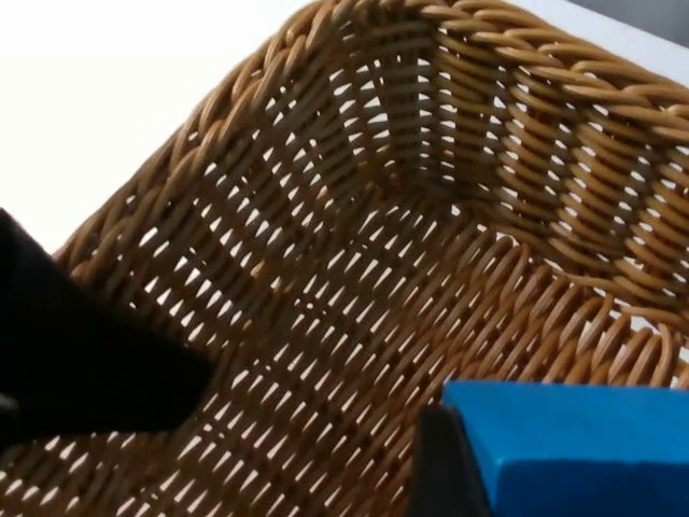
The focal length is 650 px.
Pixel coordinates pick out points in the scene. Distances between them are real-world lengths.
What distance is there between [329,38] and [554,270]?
0.109 m

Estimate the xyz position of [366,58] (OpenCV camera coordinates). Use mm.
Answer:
(7, -69, 208)

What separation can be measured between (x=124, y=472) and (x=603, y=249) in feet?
0.539

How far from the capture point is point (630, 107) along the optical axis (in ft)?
0.574

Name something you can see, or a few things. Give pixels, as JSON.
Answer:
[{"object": "blue cube", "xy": [582, 441]}]

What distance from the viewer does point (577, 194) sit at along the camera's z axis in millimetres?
204

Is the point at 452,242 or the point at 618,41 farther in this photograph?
the point at 618,41

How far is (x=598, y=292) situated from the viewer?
225mm

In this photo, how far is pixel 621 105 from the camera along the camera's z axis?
0.176 meters

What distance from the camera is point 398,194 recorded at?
24.1cm

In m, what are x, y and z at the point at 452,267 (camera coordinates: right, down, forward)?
(0.039, -0.004, 0.237)

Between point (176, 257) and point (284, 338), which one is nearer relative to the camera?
point (176, 257)

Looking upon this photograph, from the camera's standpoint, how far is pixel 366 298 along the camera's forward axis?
9.23 inches

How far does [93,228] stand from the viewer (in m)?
0.173

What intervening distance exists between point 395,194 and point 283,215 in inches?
1.89

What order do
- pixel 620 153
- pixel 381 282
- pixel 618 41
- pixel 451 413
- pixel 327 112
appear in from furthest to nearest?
pixel 618 41
pixel 381 282
pixel 327 112
pixel 620 153
pixel 451 413

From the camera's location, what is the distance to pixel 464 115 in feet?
0.697
